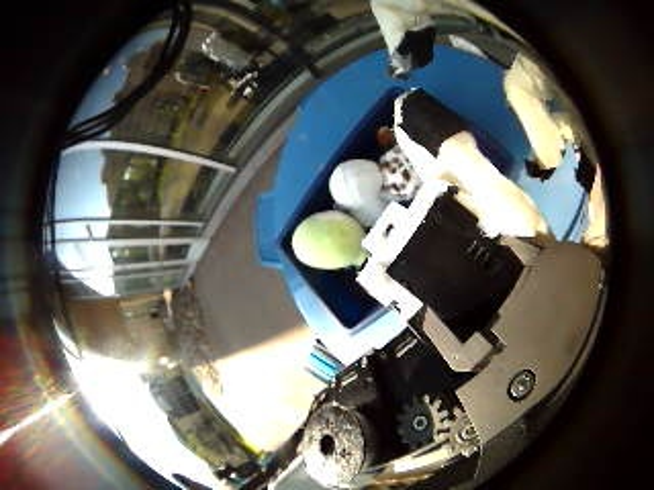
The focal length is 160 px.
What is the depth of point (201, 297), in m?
2.82
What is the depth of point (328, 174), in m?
0.26
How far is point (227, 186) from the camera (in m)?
1.58
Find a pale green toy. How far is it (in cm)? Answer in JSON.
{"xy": [325, 241], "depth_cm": 23.6}
